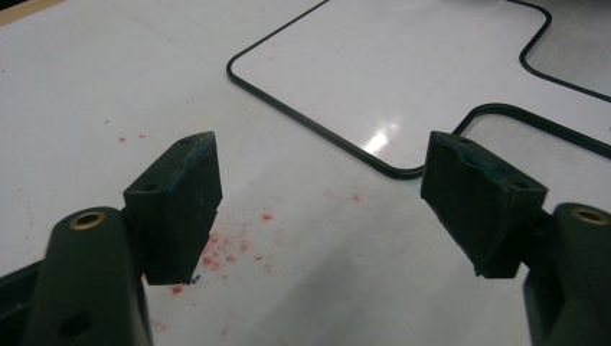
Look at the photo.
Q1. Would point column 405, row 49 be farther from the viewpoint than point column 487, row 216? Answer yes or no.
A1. yes

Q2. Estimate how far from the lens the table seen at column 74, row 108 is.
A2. 21.3 cm

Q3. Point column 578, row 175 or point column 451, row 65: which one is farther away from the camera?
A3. point column 451, row 65

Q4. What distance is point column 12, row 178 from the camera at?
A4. 17.9 cm

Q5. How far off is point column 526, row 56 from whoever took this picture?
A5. 21.4 cm

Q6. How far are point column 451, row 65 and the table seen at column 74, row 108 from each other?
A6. 25.8 cm

